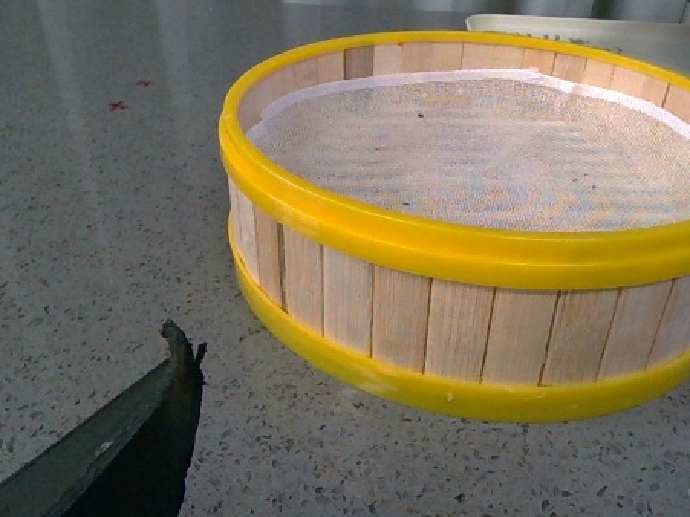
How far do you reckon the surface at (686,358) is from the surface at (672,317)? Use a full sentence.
Measured point to point, the surface at (686,358) and the surface at (672,317) are 1.0 inches apart.
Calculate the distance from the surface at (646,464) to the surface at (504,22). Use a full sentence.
The distance of the surface at (646,464) from the surface at (504,22) is about 22.5 inches.
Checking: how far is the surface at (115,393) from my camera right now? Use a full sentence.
In camera coordinates, the surface at (115,393) has a depth of 7.9 inches.
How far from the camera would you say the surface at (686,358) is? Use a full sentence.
Along the camera's viewing axis, the surface at (686,358) is 7.5 inches out.
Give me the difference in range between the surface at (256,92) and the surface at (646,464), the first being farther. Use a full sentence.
The depth of the surface at (256,92) exceeds that of the surface at (646,464) by 3.5 inches.
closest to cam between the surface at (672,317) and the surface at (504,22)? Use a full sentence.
Comparing the surface at (672,317) with the surface at (504,22), the nearer to the camera is the surface at (672,317).
